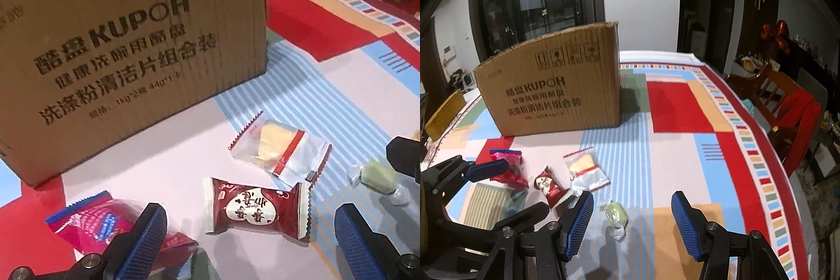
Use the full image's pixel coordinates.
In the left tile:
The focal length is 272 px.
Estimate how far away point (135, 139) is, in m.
0.202
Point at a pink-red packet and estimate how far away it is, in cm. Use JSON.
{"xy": [99, 226], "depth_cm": 12.3}
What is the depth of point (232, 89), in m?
0.230
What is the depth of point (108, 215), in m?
0.129
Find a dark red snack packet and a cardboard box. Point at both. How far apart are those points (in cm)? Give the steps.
Dark red snack packet: pixel (255, 209), depth ≈ 14.5 cm
Cardboard box: pixel (107, 42), depth ≈ 14.1 cm
Gap in the image plane ≈ 13.1 cm
Depth gap = 14.5 − 14.1 = 0.4 cm
Total distance = √(gap in the image plane² + depth gap²) = √(13.1² + 0.4²) = 13.1 cm
